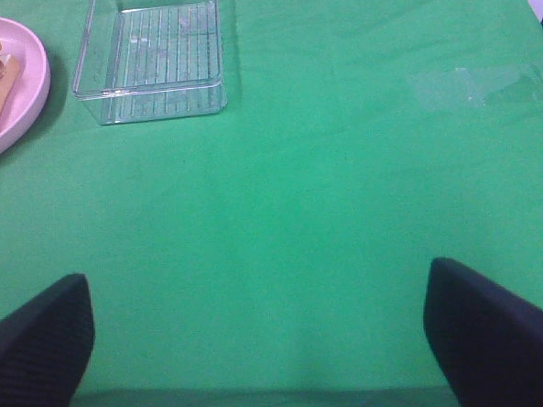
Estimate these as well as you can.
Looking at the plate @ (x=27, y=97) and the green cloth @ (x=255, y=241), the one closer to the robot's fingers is the green cloth.
